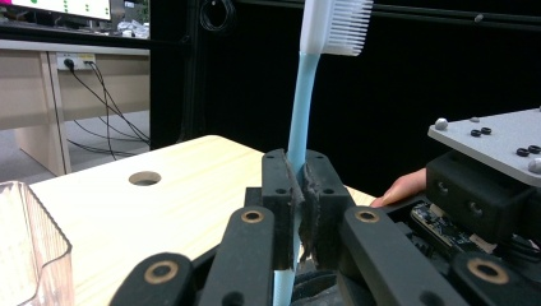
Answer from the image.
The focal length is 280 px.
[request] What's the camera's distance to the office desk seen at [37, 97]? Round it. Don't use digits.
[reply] one hundred twenty-eight centimetres
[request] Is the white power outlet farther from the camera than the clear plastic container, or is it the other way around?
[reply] the white power outlet
